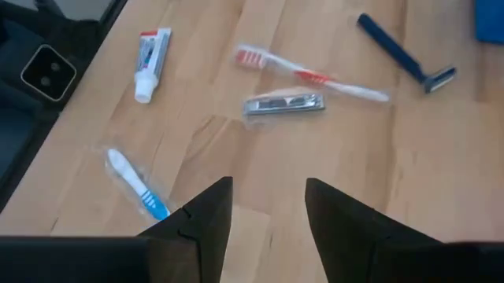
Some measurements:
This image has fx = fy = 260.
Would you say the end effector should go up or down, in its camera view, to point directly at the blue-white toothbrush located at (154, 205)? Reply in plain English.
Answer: To face the blue-white toothbrush located at (154, 205) head-on, the arm should shift in its camera frame down.
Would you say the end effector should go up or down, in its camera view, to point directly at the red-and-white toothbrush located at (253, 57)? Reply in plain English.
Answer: To face the red-and-white toothbrush located at (253, 57) head-on, the arm should shift in its camera frame up.
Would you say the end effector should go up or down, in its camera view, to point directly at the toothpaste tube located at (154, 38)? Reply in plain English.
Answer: To face the toothpaste tube located at (154, 38) head-on, the arm should shift in its camera frame up.
